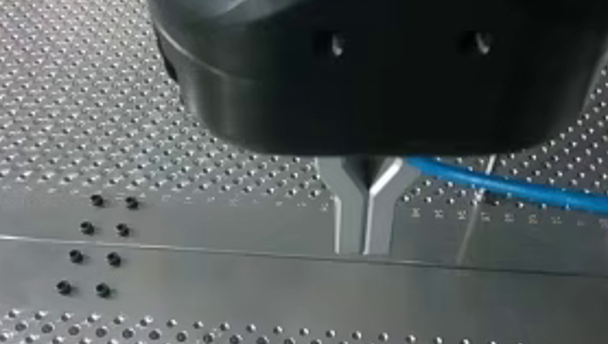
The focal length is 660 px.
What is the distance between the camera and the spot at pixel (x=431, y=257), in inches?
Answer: 21.3 inches
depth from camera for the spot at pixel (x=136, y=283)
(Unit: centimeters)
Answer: 52.1 centimeters
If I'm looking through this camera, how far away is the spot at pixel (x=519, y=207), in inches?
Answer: 22.8 inches
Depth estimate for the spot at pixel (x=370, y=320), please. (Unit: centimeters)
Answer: 49.9 centimeters
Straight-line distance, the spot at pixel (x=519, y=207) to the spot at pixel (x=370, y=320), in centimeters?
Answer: 17.9 centimeters
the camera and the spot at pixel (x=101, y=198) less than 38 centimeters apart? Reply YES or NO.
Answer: NO
